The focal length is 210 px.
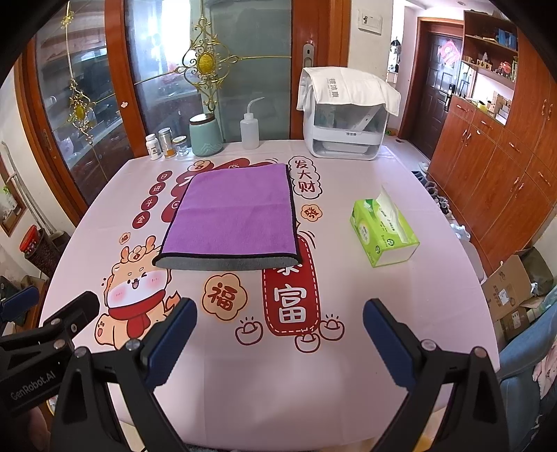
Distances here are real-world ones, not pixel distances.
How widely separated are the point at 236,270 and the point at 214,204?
19.8cm

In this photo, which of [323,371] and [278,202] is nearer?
[323,371]

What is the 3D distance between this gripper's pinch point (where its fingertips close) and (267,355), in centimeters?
21.2

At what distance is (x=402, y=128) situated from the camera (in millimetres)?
2541

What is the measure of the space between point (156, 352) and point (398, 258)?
0.42 meters

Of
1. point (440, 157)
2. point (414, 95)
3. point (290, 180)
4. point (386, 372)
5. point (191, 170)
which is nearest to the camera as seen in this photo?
point (386, 372)

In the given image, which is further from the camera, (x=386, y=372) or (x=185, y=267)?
(x=185, y=267)

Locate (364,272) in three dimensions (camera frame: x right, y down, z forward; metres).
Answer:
(0.162, 0.064, 0.380)

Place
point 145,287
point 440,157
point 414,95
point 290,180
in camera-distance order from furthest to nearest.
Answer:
point 414,95 → point 440,157 → point 290,180 → point 145,287

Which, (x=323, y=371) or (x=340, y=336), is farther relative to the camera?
(x=340, y=336)

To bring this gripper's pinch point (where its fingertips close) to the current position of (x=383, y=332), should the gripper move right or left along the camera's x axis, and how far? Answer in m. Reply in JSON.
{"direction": "right", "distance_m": 0.049}

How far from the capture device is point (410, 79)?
1933 mm

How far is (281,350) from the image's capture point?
0.963 feet

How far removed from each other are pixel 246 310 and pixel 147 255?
26.0 centimetres

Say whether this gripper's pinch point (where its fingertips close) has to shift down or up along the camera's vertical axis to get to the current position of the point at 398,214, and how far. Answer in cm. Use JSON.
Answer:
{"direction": "up", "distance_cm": 8.7}

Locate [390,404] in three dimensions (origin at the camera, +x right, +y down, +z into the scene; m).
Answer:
(0.173, 0.257, 0.221)

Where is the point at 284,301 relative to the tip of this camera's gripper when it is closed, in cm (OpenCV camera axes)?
(0.8, 6.9, 21.7)

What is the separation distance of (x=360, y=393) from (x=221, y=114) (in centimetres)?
90.6

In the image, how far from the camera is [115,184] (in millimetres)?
604

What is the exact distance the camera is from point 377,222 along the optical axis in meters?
0.37

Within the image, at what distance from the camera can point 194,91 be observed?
0.59m

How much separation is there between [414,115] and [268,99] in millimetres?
2982

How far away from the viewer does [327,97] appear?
463 millimetres

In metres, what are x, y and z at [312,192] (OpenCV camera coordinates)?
(0.084, -0.121, 0.534)

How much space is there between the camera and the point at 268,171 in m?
0.58

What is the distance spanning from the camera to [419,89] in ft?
6.48

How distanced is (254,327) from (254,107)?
730mm
